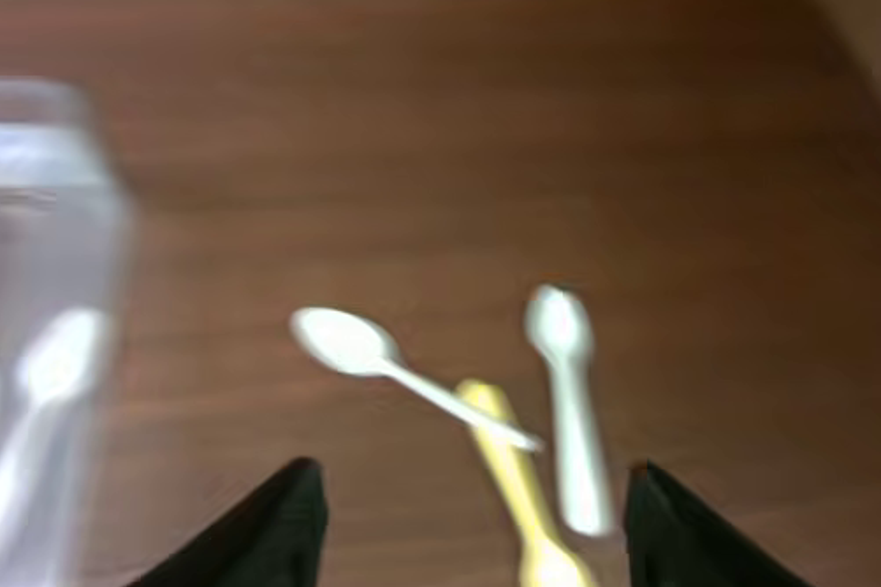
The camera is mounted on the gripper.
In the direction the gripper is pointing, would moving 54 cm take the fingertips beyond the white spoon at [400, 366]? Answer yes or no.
Yes

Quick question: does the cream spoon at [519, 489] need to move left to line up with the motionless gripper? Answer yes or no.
Yes

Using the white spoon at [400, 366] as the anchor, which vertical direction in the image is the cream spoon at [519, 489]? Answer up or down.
Down

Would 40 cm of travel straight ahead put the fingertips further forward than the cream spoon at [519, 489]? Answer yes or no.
Yes

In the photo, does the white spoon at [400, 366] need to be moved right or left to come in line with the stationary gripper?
Right

